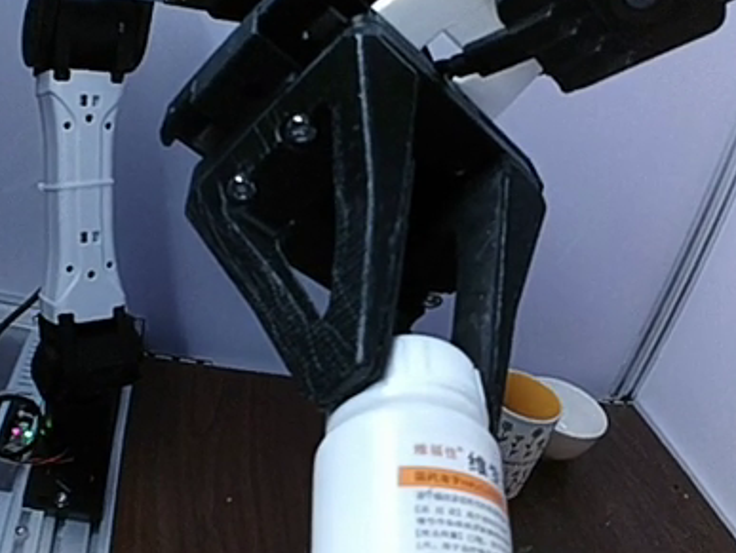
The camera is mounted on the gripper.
Say how far point x=655, y=458 is from point x=160, y=519. Report lengths in cm. Answer: 63.6 cm or so.
What's the distance from my viewpoint to point x=160, y=519 (cm)? Answer: 51.4 cm.
In this image, is point x=714, y=523 over 30 cm away from the camera? Write 1 for yes and 0 for no. Answer: 1
Checking: how far is point x=655, y=458 from my camera right now (cm)? Answer: 79.7 cm.
quick q: point x=35, y=495 under 22 cm from the cam? Write 1 for yes and 0 for no. Answer: 0
Does point x=706, y=215 fall at a range of less than 50 cm from the camera? Write 1 for yes and 0 for no. Answer: 0
Compute the depth of point x=558, y=217 in camera coordinates. Report lengths in cm. Answer: I'd estimate 80.1 cm.
Is point x=248, y=426 less than 130 cm from the camera? Write 1 for yes and 0 for no. Answer: 1
